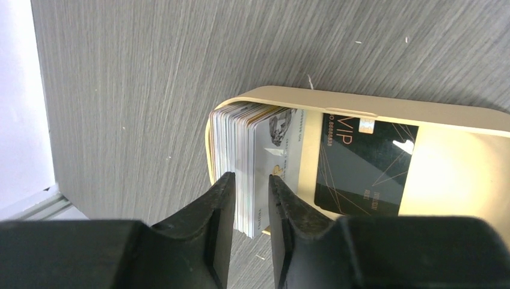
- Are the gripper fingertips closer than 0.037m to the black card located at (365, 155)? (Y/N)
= N
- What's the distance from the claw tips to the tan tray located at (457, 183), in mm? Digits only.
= 122
